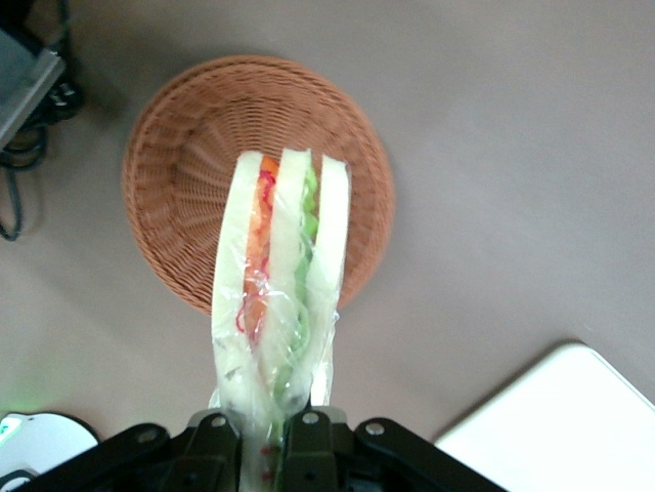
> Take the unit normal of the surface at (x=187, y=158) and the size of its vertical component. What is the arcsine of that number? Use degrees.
87 deg.
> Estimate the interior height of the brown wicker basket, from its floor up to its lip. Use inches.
1.8 inches.
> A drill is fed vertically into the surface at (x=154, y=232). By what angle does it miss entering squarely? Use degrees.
59 deg.
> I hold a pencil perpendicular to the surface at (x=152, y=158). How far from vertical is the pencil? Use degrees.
58 deg.
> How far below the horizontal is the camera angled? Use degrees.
71 deg.
